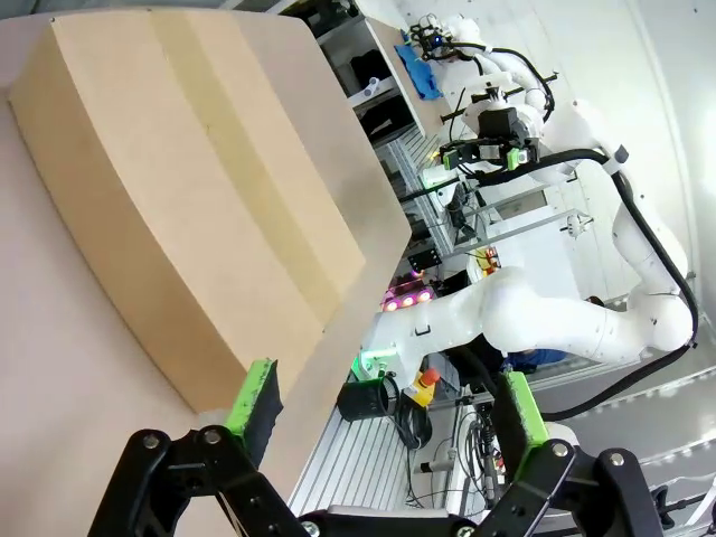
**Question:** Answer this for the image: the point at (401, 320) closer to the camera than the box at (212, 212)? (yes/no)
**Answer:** no

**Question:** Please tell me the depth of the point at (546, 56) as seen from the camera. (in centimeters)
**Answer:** I'd estimate 255 cm.

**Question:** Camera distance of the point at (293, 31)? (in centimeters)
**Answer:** The point at (293, 31) sits about 77 cm away.

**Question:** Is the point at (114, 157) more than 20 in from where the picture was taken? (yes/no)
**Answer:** no

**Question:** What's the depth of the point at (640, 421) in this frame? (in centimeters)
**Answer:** About 234 cm.

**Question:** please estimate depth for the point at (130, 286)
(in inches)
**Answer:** About 11 in.

